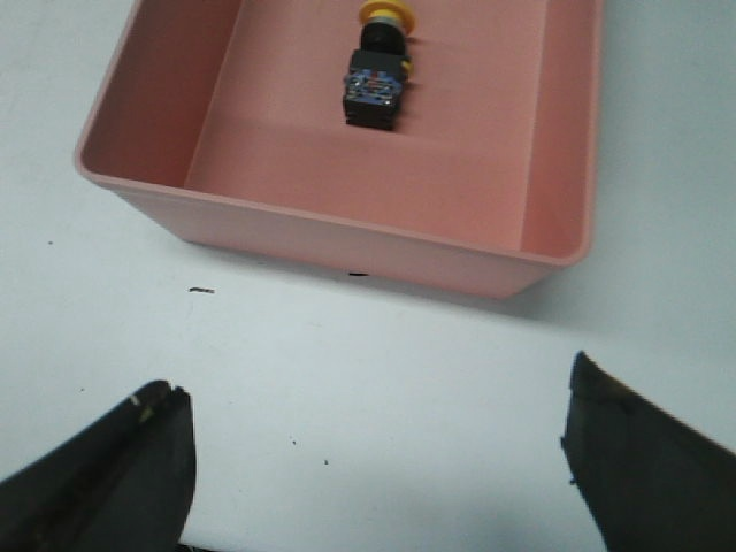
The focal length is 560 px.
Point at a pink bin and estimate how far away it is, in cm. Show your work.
Location: (346, 236)
Edge pixels: (77, 148), (595, 148)
Size in pixels = 595 − 77 = 518 px
Real size ≈ 24.0 cm
Distance from the camera = focal length × real size / size in pixels = 560 × 24.0 / 518 = 25.9 cm
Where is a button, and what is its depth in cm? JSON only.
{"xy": [378, 71], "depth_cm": 36.1}
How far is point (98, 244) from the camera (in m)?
0.362
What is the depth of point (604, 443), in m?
0.099
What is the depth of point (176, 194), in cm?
25.9
